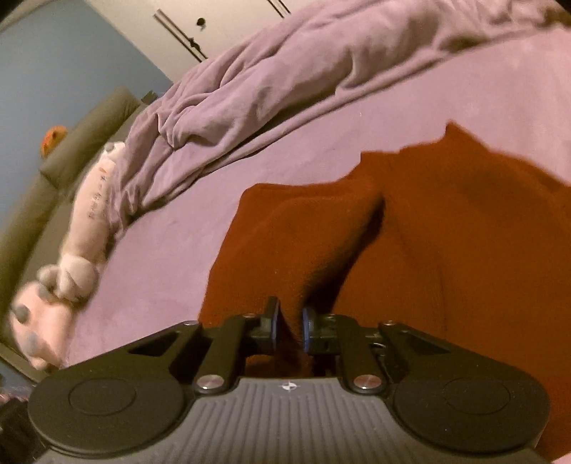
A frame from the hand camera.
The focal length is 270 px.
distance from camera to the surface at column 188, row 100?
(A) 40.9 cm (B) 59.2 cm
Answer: B
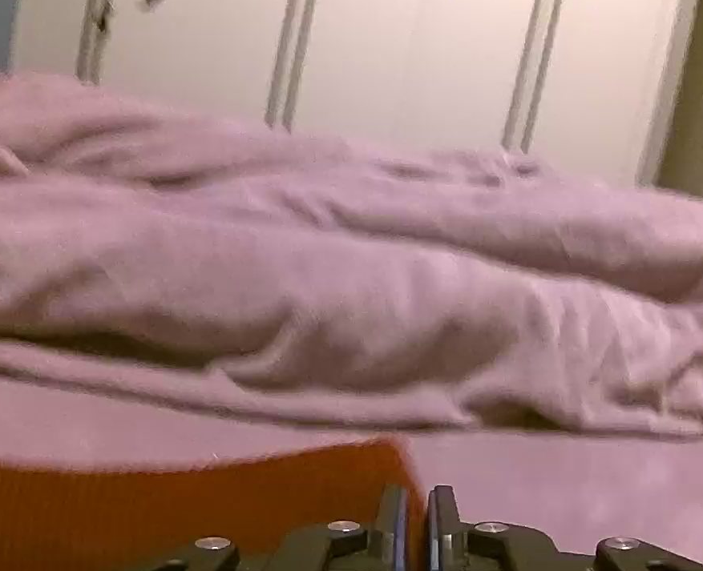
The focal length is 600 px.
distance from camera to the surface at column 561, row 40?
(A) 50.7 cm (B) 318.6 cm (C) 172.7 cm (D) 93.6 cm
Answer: C
